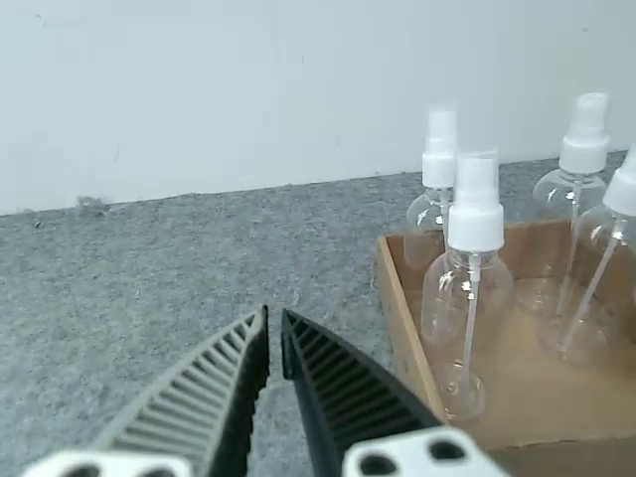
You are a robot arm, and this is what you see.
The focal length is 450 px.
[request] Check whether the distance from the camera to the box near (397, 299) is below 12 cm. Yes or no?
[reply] no
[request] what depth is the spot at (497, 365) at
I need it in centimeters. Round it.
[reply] 30 cm
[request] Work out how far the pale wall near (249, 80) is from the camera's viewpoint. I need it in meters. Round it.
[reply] 0.47 m
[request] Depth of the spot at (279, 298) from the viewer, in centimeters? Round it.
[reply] 37 cm
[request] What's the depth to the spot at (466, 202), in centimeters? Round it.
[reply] 20 cm
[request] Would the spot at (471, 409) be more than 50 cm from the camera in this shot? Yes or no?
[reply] no
